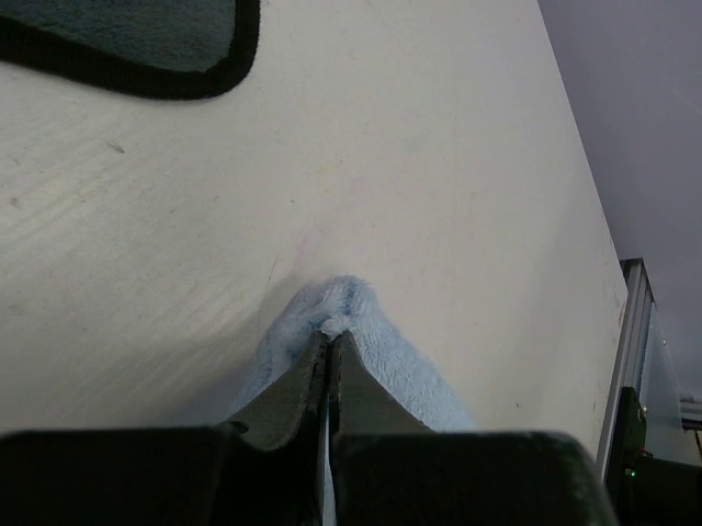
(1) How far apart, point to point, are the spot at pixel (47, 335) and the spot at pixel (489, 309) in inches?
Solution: 9.3in
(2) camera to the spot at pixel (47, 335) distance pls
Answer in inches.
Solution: 4.3in
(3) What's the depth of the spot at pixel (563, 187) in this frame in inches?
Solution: 15.8in
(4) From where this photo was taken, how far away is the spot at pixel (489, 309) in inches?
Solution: 10.9in
